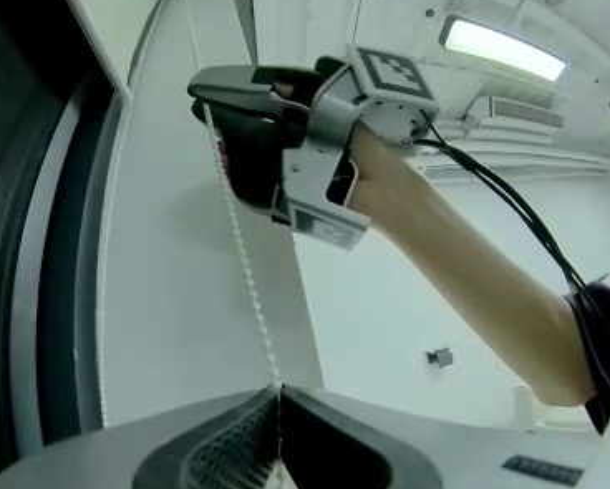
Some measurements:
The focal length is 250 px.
<question>So how far away from us is pixel (125, 226) in this picture? No need to be exact.</question>
<answer>It's roughly 276 mm from the lens.</answer>
<question>Camera distance of pixel (464, 400)? No need to be exact.</question>
<answer>Estimated at 1566 mm.</answer>
<question>What's the camera depth reading for pixel (324, 145)? No need to be exact.</question>
<answer>It's about 158 mm away.</answer>
<question>From the camera, how far is pixel (284, 45)? No need to be exact.</question>
<answer>Roughly 1454 mm.</answer>
<question>In this picture, how far from the camera is pixel (213, 57)? No need to be exact.</question>
<answer>The camera is 420 mm from pixel (213, 57).</answer>
<question>Estimate depth: pixel (148, 103). No need to be exact.</question>
<answer>366 mm or so.</answer>
<question>Say the depth of pixel (332, 256). No need to be exact.</question>
<answer>I'd estimate 2040 mm.</answer>
